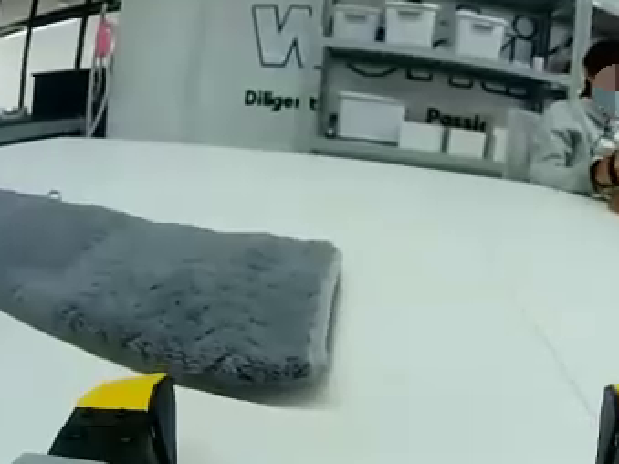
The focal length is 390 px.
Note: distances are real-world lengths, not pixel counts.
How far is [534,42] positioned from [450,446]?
292.2cm

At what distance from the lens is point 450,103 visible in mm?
2406

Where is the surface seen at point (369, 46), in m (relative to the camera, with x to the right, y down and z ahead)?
(0.287, -0.960, 1.825)

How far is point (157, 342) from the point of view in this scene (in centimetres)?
16.7

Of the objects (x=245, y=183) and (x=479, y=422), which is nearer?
(x=479, y=422)

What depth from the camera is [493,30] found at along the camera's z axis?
5.496 feet

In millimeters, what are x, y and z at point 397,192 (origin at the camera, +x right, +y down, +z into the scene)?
(141, -63, 609)

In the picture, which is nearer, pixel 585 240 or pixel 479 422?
pixel 479 422

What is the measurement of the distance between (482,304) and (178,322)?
0.20 metres

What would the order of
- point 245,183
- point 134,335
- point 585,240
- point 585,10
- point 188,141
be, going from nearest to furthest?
point 134,335
point 585,240
point 245,183
point 585,10
point 188,141

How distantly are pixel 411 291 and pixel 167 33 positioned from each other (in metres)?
2.92

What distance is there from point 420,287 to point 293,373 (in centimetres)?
14.6

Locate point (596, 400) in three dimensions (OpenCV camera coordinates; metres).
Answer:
(0.136, 0.088, 0.139)

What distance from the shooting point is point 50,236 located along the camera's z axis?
0.873ft

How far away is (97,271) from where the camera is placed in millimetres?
228

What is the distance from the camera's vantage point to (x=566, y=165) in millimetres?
1038

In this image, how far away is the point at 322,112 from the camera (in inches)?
99.97

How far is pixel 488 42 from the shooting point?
1.71 m

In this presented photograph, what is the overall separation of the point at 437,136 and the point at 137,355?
7.099ft

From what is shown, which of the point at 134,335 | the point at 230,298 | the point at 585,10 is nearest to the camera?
the point at 134,335

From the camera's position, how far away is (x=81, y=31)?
317.5 centimetres

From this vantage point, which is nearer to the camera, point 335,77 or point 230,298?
point 230,298

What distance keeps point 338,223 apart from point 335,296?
173mm
